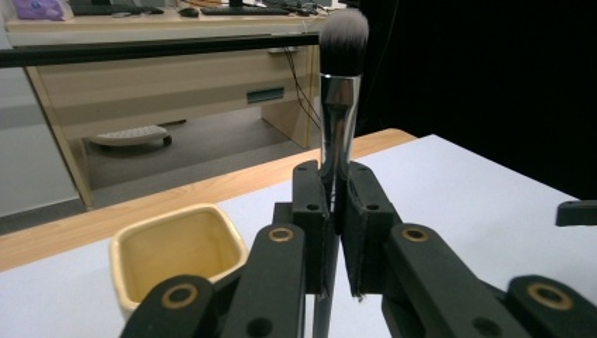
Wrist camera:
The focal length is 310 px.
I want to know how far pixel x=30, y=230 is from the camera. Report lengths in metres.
About 0.391 metres.

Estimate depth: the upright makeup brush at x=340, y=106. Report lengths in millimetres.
It's about 85 millimetres away.

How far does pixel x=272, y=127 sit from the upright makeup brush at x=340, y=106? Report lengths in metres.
I'd say 2.093 metres.

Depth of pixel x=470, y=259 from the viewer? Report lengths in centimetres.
The depth is 35.5 centimetres.

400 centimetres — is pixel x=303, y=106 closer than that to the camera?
yes

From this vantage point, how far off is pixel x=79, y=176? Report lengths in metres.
It's 1.268 metres away.

